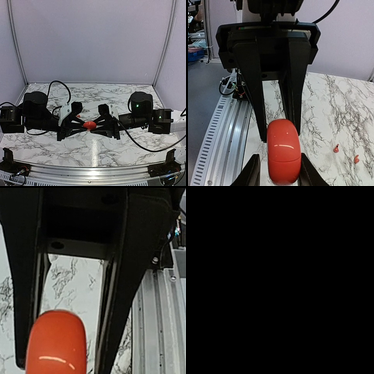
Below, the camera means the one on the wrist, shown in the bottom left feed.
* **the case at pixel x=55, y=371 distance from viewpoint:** 3.2 in.
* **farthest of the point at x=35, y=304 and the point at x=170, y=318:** The point at x=170, y=318.
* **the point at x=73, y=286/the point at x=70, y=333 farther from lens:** The point at x=73, y=286.
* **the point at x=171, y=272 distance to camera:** 19.0 in.
